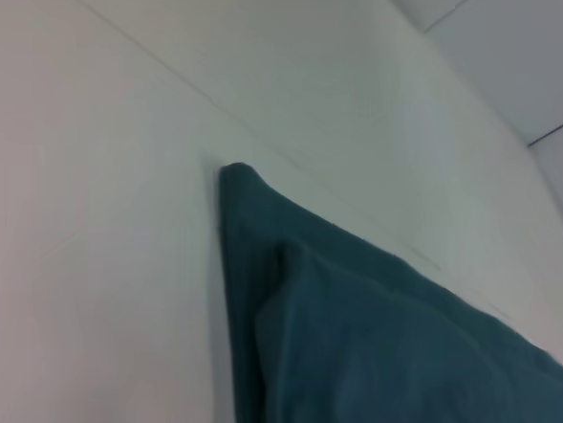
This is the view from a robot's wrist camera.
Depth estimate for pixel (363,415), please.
27.0 centimetres
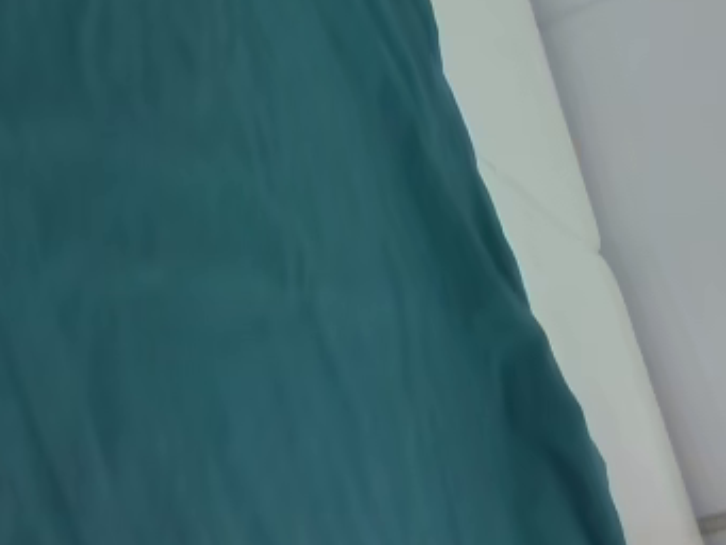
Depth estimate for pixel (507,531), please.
53.3 centimetres
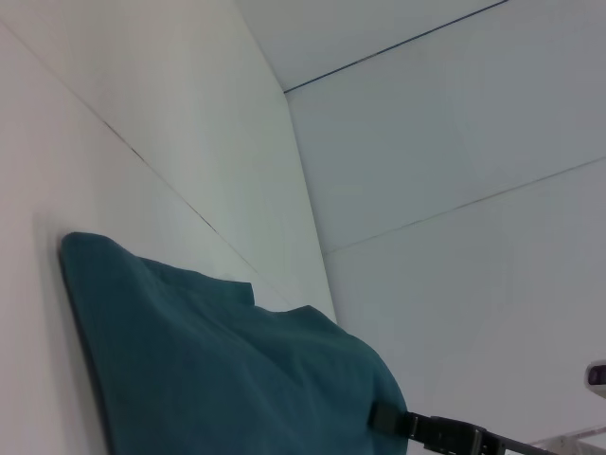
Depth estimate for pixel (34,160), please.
30.5 centimetres
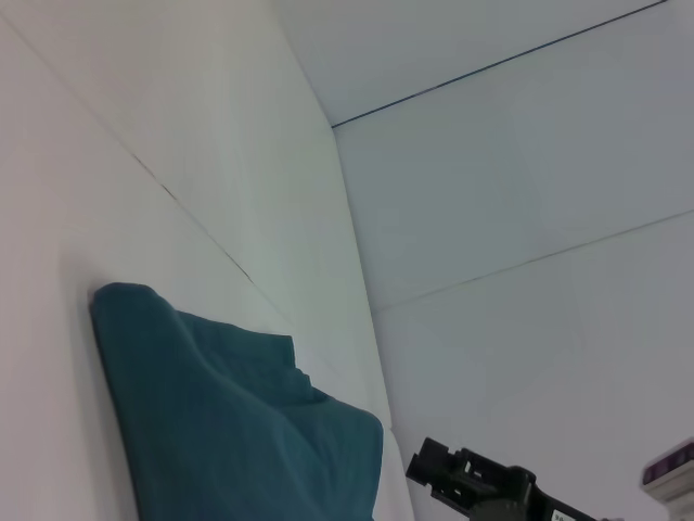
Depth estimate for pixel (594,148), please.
103.4 centimetres
